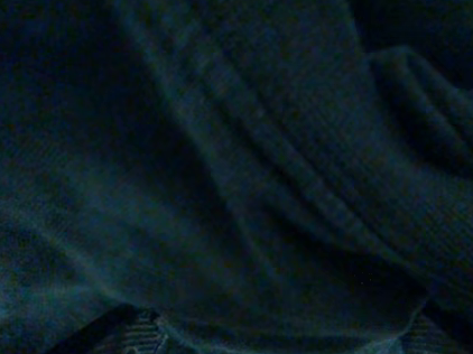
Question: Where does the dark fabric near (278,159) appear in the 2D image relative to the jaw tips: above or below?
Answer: above

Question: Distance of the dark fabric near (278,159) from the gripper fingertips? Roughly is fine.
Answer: 0.04 m

